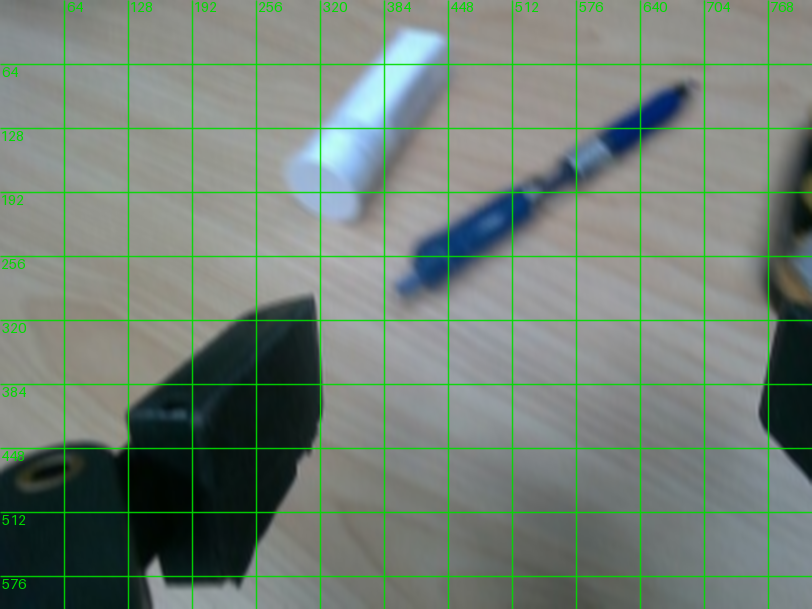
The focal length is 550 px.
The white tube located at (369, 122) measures 0.026m across.
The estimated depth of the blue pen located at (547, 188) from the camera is 0.186m.
